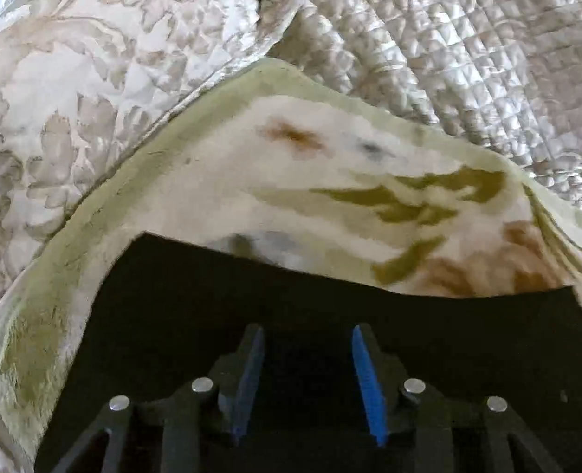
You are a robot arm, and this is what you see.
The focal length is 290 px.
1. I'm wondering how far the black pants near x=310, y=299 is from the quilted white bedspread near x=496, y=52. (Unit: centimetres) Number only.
44.9
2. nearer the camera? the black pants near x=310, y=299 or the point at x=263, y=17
black pants near x=310, y=299
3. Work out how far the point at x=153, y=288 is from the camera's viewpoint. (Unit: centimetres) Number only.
12.6
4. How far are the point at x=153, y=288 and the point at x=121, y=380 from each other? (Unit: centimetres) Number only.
4.8
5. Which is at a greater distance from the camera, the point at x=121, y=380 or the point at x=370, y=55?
point at x=370, y=55
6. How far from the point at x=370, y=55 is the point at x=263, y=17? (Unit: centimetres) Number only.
16.1
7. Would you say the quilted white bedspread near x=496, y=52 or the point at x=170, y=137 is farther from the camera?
quilted white bedspread near x=496, y=52
